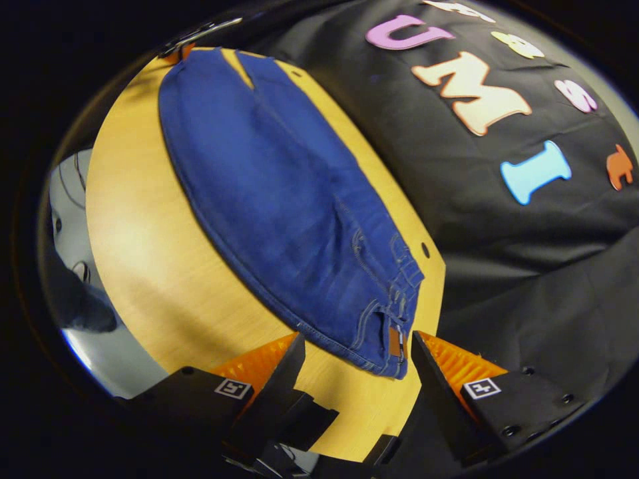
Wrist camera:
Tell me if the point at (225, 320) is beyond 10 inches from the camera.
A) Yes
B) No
B
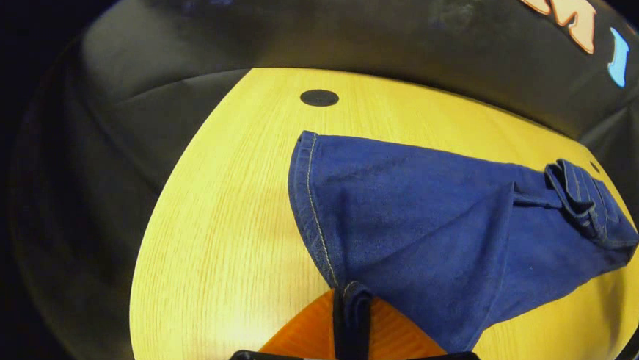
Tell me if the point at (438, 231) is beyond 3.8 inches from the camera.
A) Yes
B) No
A
